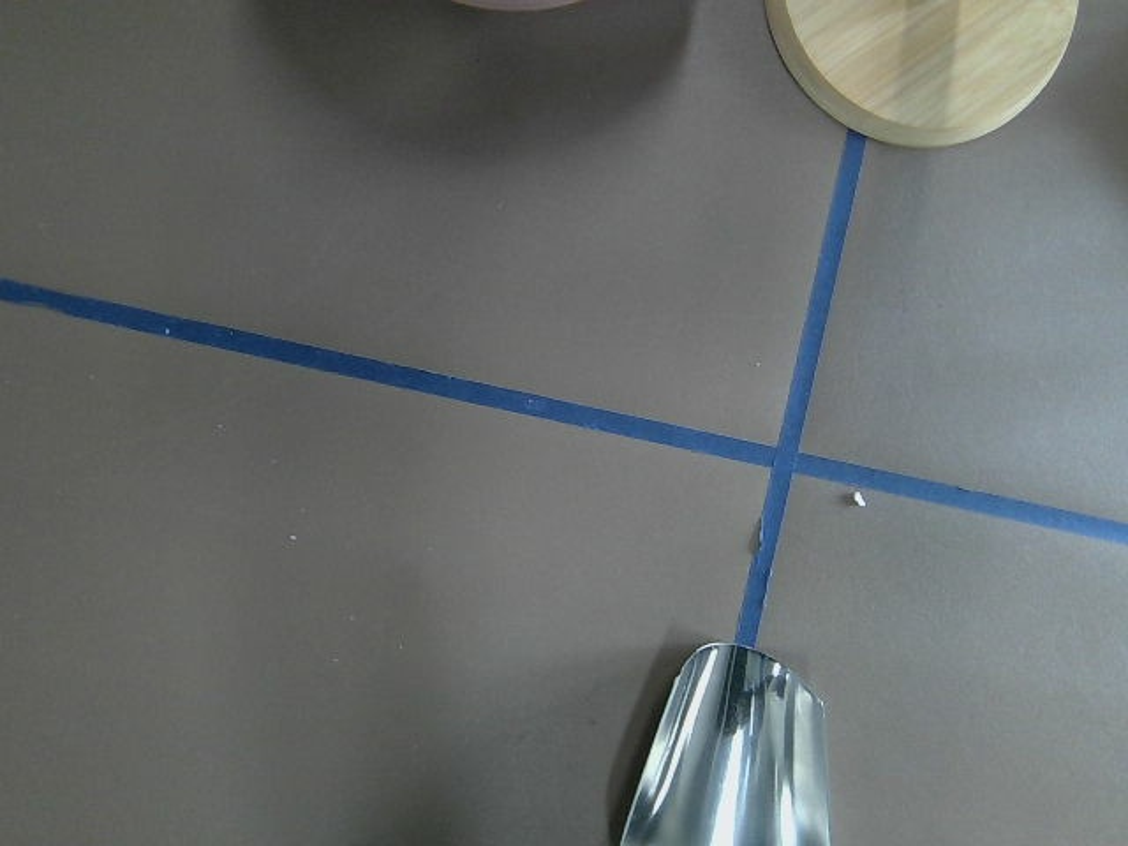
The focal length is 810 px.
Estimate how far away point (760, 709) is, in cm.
36.9
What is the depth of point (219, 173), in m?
0.365
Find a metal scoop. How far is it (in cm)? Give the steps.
Pixel: (734, 774)
Edges: (653, 744), (823, 744)
Size in the image = 823 − 653 = 170 px
True size ≈ 8.0 cm
Distance = focal length × true size ÷ size in the image = 810 × 8.0 ÷ 170 = 38.1 cm
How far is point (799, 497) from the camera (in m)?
0.385
